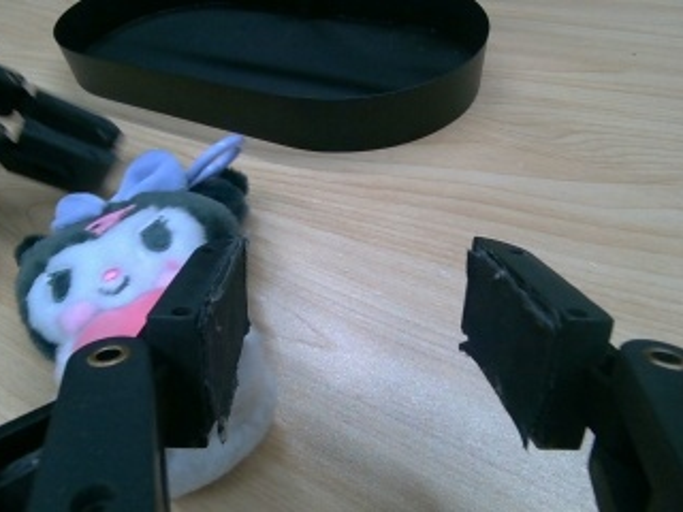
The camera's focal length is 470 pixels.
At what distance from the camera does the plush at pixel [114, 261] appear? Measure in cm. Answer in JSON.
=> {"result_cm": 13.1}
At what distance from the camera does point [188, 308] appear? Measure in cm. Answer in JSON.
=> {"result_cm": 7.3}
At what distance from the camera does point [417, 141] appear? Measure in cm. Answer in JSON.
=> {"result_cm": 23.7}
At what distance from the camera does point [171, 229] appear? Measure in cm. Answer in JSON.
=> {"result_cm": 13.6}
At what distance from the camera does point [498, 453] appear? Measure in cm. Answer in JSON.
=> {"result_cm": 13.4}
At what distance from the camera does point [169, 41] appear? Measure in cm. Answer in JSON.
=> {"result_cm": 33.7}
